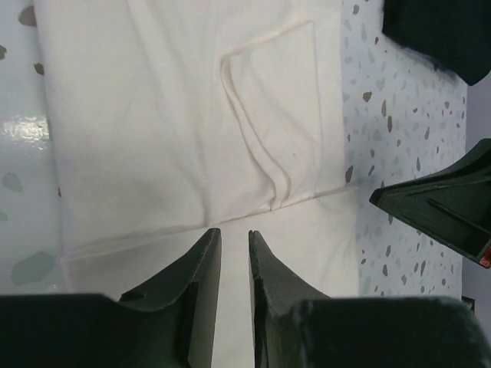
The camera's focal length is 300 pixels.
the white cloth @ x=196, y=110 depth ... 21 centimetres
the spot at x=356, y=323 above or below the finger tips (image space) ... below
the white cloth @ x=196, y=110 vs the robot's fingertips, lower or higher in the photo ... higher
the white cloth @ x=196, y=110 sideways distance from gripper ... left: 3 centimetres
